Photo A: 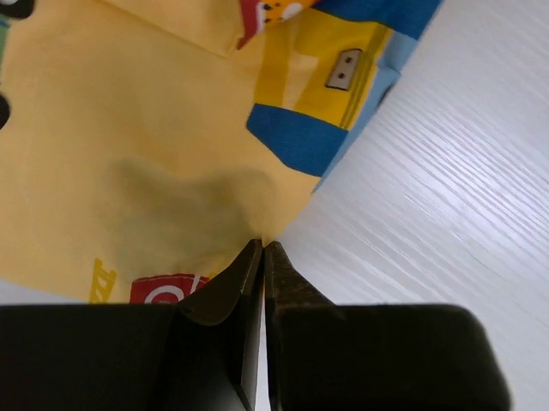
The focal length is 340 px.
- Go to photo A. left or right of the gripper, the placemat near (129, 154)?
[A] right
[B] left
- [B]
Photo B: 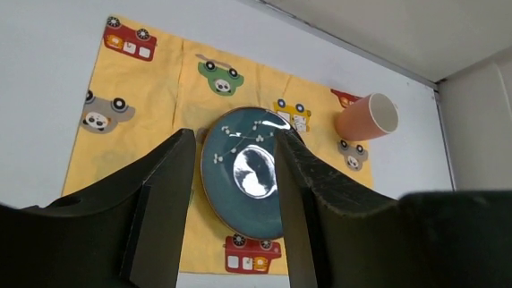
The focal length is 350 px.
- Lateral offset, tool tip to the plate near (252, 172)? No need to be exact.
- Right 18 mm
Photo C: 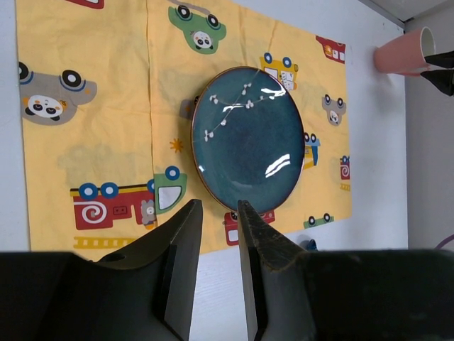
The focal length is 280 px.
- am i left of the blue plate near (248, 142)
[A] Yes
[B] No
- [A]
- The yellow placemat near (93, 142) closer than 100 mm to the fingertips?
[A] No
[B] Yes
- [A]
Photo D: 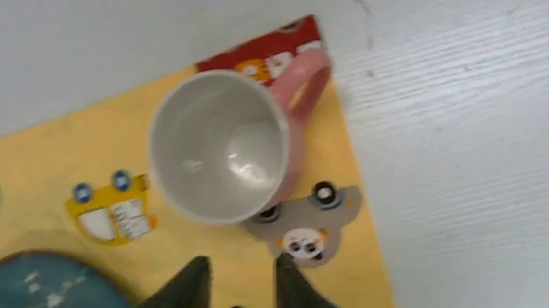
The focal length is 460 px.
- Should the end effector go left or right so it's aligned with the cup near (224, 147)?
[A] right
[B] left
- [B]
